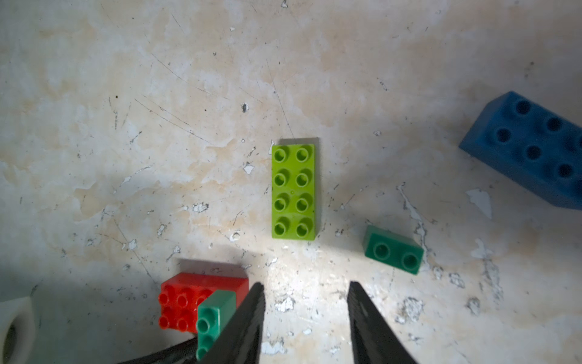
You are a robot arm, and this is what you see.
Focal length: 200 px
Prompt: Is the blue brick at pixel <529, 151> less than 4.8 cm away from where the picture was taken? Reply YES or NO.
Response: NO.

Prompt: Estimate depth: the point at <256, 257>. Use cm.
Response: 15.9 cm.

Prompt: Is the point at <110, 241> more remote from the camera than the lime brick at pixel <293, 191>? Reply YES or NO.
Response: YES.

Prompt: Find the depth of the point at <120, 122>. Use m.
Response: 0.188 m.

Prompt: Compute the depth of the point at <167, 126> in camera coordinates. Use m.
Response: 0.177 m.

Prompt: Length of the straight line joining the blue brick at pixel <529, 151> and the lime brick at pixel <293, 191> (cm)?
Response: 13.4 cm.

